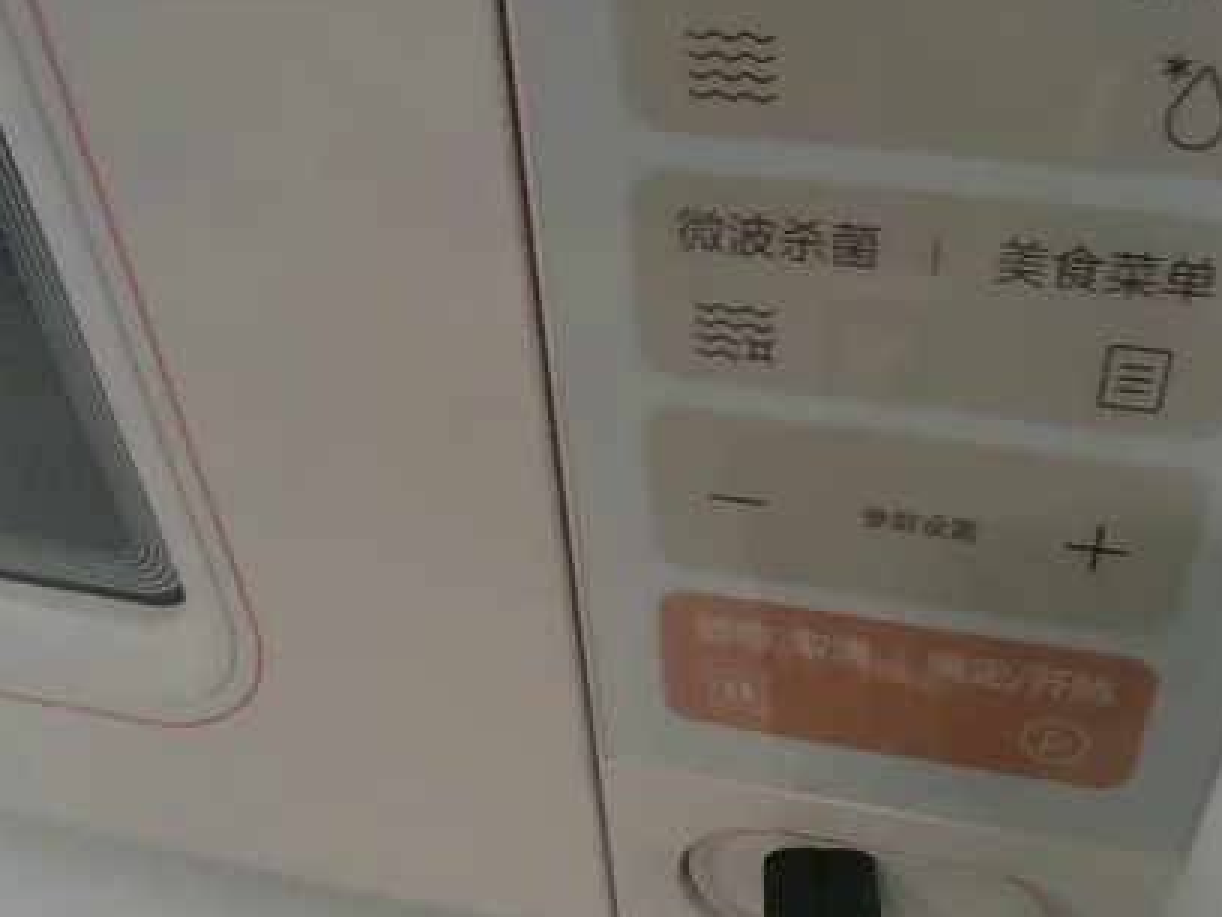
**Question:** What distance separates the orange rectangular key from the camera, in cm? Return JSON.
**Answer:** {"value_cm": 14.2}

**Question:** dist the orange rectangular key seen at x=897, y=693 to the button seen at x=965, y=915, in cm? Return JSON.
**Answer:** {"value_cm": 4.7}

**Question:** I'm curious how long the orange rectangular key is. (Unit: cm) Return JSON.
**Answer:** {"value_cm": 5.8}

